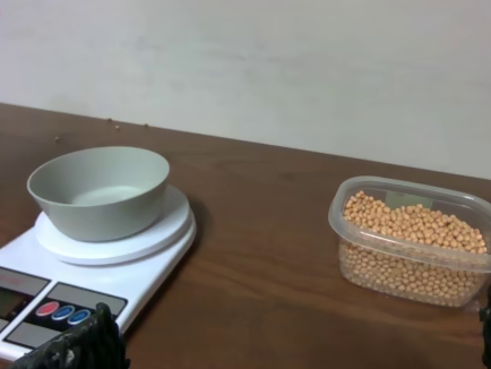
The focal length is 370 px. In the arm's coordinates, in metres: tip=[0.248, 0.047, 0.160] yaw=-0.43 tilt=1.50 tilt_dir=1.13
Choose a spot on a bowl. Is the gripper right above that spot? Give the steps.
Bowl: at (96, 188)
Going straight down, the gripper lands: below the picture
Offset right in the picture ≈ -0.197 m
Offset up in the picture ≈ 0.278 m
Picture right, in the arm's axes = (cos(yaw), sin(yaw)) = (cos(-0.43), sin(-0.43)) = (0.909, -0.417)
Picture up, in the arm's axes = (-sin(yaw), cos(yaw)) = (0.417, 0.909)
Move = offset right · picture right + offset up · picture up = -0.197 · (0.909, -0.417) + 0.278 · (0.417, 0.909) = (-0.063, 0.335) m
Target = tip + move = (0.248, 0.047) + (-0.063, 0.335) = (0.185, 0.382) m
Distance to move = √((-0.063)² + 0.335²) = 0.341 m
Lined up (within 0.02 m)? 0.341 ≥ 0.02, so no
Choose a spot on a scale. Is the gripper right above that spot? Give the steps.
Scale: at (34, 289)
Going straight down, the gripper lands: below the picture
Offset right in the picture ≈ -0.197 m
Offset up in the picture ≈ 0.158 m
Picture right, in the arm's axes = (cos(yaw), sin(yaw)) = (cos(-0.43), sin(-0.43)) = (0.909, -0.417)
Picture up, in the arm's axes = (-sin(yaw), cos(yaw)) = (0.417, 0.909)
Move = offset right · picture right + offset up · picture up = -0.197 · (0.909, -0.417) + 0.158 · (0.417, 0.909) = (-0.113, 0.226) m
Target = tip + move = (0.248, 0.047) + (-0.113, 0.226) = (0.135, 0.273) m
Distance to move = √((-0.113)² + 0.226²) = 0.253 m
Lined up (within 0.02 m)? 0.253 ≥ 0.02, so no
